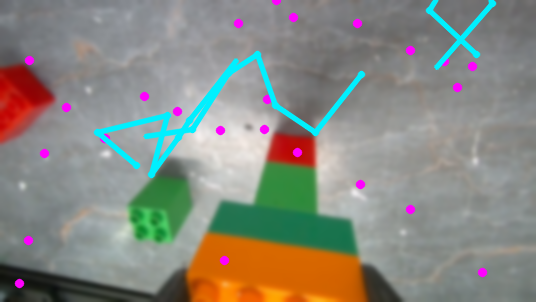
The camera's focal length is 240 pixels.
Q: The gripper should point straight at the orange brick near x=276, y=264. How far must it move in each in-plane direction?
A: Left by 0.1 cm, up by 1.0 cm.
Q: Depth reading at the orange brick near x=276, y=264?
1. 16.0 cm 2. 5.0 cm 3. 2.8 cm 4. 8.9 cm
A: 4
